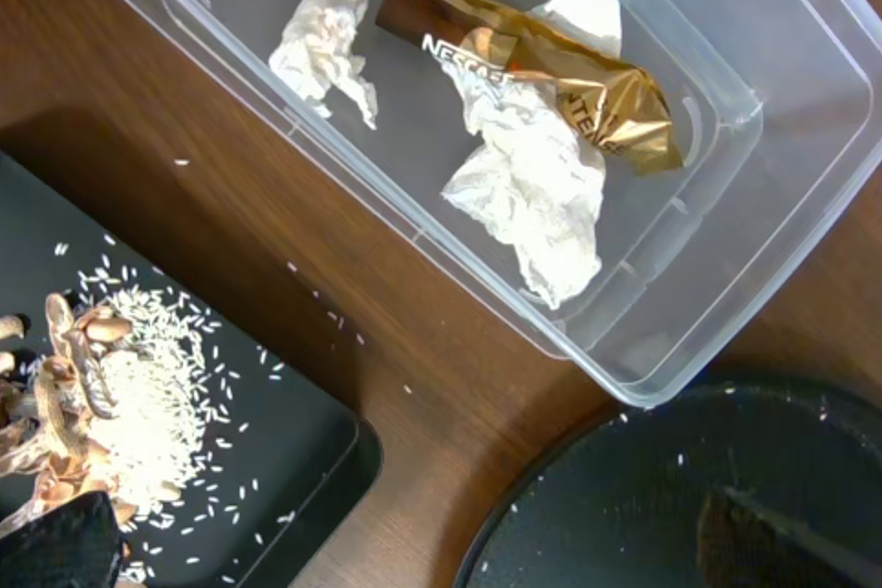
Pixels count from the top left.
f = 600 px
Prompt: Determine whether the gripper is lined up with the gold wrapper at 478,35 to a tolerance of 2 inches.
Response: No

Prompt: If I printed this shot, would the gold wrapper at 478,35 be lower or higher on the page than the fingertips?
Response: Higher

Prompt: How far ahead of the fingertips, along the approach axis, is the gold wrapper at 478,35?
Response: 23.9 centimeters

